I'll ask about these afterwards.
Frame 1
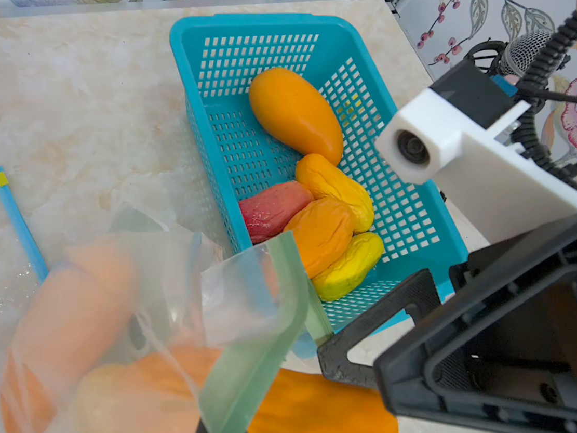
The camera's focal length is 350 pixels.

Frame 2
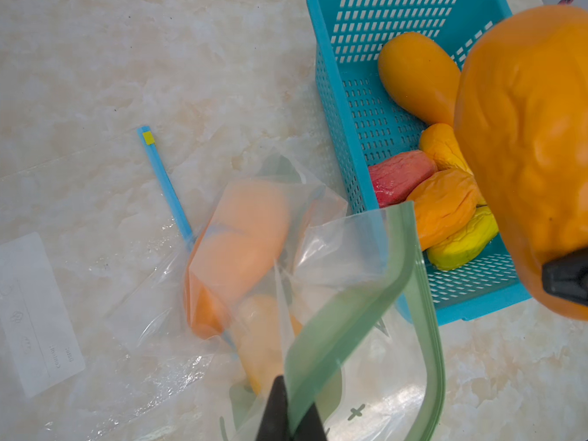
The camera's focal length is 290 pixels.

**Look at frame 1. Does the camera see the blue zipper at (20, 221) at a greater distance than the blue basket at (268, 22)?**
No.

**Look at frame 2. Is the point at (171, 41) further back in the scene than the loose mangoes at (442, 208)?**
Yes.

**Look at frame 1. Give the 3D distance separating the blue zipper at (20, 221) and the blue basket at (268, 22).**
As the crow flies, the blue zipper at (20, 221) to the blue basket at (268, 22) is 34.6cm.

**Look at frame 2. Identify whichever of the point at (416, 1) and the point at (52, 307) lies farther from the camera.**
Ranking the point at (416, 1) and the point at (52, 307) by depth, the farther comes out as the point at (416, 1).

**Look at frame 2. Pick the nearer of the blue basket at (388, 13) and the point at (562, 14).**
Of the blue basket at (388, 13) and the point at (562, 14), the one in front from the camera's view is the point at (562, 14).

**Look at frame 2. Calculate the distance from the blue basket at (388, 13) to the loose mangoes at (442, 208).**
The 3D distance between the blue basket at (388, 13) and the loose mangoes at (442, 208) comes to 23.2cm.

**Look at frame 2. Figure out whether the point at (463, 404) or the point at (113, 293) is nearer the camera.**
Comparing the point at (113, 293) and the point at (463, 404), the smaller distance from the camera belongs to the point at (113, 293).

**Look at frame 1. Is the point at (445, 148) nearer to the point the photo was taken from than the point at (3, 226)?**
Yes.

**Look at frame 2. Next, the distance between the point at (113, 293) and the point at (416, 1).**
Going straight from the point at (113, 293) to the point at (416, 1) covers 46.2cm.

